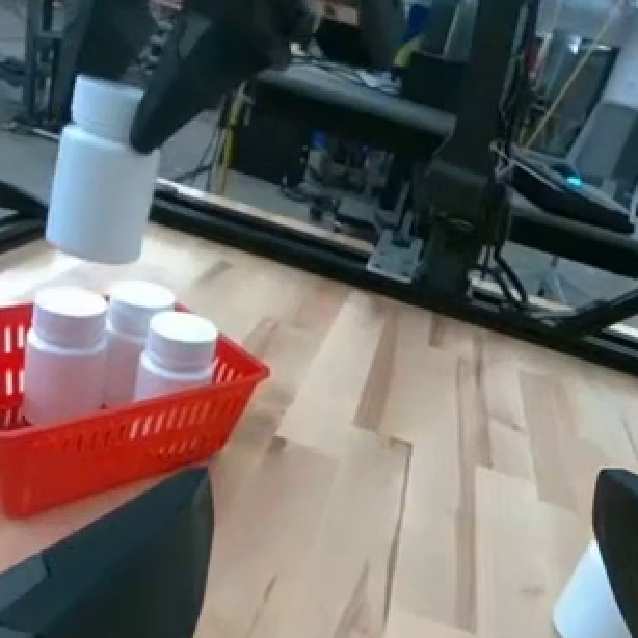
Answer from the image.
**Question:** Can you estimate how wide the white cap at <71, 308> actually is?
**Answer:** around 0.033 m

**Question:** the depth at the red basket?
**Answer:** around 0.293 m

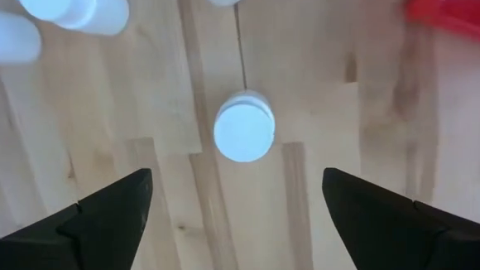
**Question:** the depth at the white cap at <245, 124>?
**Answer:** around 0.158 m

